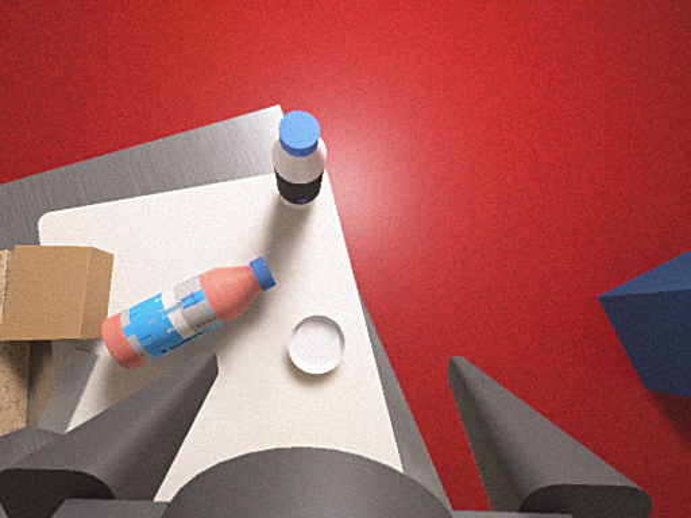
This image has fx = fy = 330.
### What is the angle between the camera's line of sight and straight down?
13°

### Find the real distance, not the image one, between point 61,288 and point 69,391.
9 cm

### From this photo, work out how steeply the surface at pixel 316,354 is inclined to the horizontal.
0°

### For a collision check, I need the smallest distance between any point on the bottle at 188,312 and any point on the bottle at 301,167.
6 cm

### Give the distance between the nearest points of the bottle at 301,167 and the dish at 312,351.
11 cm

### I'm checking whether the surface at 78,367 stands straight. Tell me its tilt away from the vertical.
90°

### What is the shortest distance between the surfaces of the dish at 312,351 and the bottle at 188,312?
4 cm

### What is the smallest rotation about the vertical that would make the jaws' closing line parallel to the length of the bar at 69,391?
74°

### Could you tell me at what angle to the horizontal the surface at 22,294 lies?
0°

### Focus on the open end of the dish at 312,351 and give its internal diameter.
5 cm

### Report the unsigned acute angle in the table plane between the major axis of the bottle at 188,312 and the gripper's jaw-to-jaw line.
30°

